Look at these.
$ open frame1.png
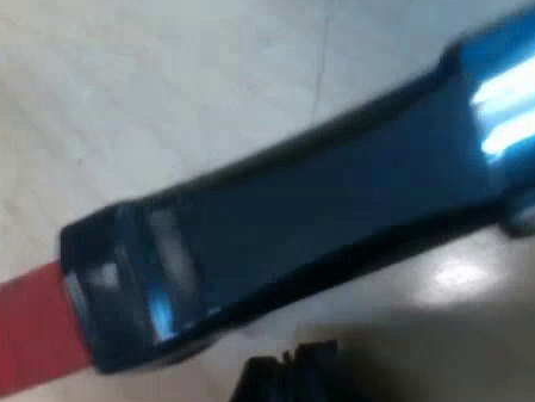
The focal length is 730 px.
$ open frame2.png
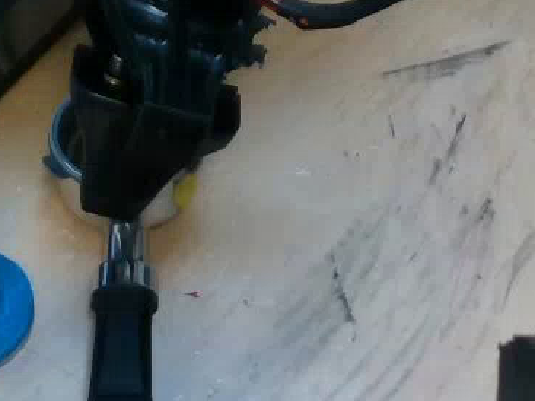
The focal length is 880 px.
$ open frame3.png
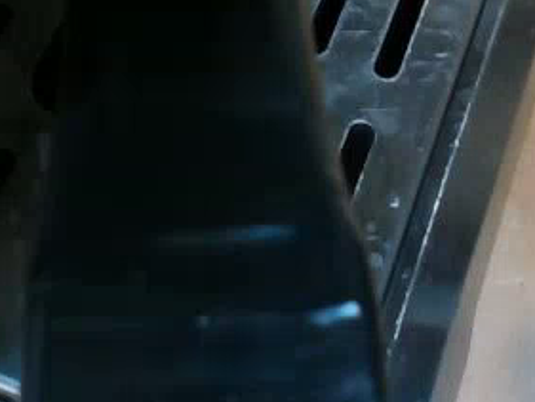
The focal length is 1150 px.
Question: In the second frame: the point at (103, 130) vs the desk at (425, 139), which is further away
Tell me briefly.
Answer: The desk at (425, 139) sits farther back.

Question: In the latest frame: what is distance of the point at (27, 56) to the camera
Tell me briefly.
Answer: Its depth is about 23.5 cm.

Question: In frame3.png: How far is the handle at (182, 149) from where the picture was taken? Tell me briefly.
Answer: Maybe 8.9 cm.

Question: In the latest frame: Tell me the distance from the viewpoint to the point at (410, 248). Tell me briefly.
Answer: The depth is 22.4 cm.

